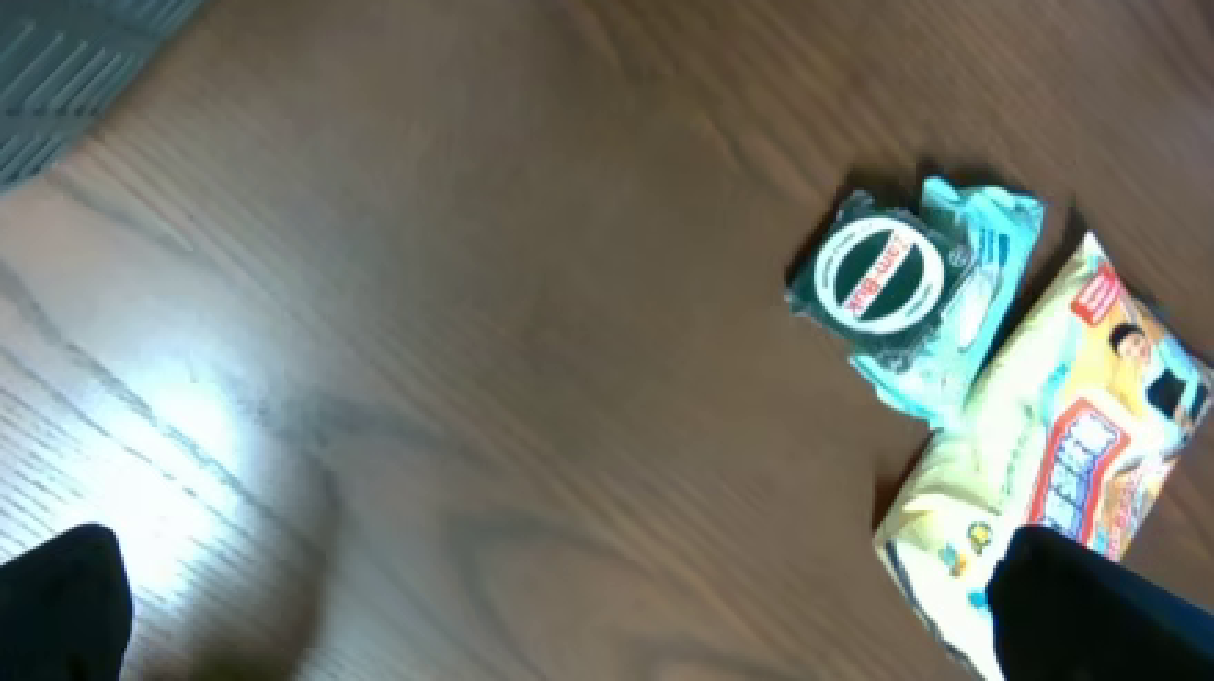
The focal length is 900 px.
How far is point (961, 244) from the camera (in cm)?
41.6
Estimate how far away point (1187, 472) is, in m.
0.487
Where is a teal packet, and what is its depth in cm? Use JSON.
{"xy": [991, 219], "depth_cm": 42.1}
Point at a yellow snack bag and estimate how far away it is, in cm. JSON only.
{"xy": [1093, 395], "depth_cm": 43.5}
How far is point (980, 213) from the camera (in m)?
0.421
